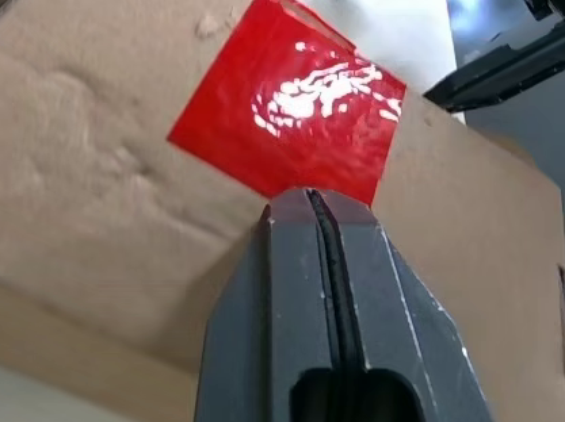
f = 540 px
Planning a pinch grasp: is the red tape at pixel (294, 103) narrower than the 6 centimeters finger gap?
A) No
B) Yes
B
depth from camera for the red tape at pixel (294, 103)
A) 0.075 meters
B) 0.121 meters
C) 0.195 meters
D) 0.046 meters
B
